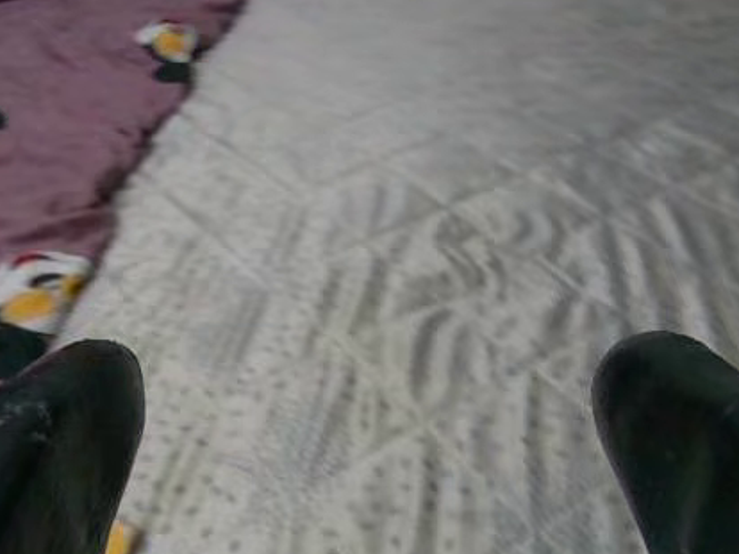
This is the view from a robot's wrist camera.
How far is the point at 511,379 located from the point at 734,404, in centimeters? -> 44.1 cm
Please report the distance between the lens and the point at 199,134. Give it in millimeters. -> 783 mm
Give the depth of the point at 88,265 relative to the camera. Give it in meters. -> 0.597 m
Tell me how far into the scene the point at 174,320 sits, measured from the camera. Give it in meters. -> 0.556 m
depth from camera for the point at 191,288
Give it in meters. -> 0.587 m
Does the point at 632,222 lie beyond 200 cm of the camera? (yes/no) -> no
